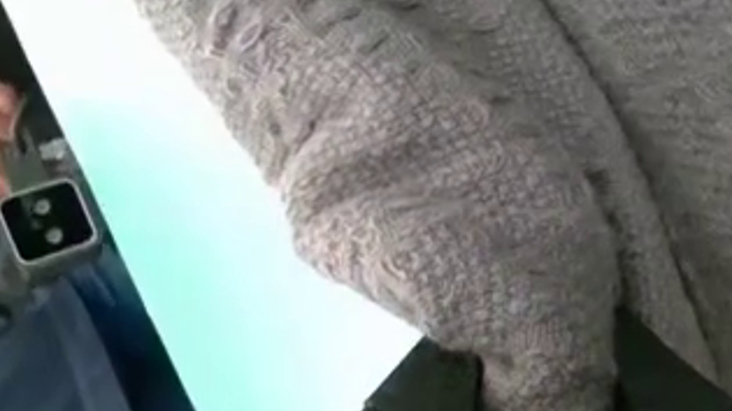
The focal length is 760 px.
<question>What's the camera depth reading for the towel at [507, 296]?</question>
<answer>85 mm from the camera.</answer>
<question>What's the camera depth reading for the point at [259, 128]?</question>
<answer>111 mm from the camera.</answer>
<question>What's the camera depth reading for the point at [412, 10]?</question>
<answer>114 mm from the camera.</answer>
<question>What's the camera depth reading for the point at [558, 96]?</question>
<answer>106 mm from the camera.</answer>
<question>What's the camera depth reading for the point at [500, 398]?</question>
<answer>81 mm from the camera.</answer>
<question>What's the camera depth reading for the point at [640, 363]?</question>
<answer>83 mm from the camera.</answer>
